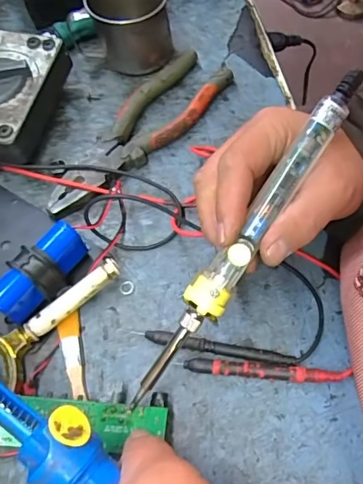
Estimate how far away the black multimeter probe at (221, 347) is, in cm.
30.8
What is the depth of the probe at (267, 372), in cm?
30.1
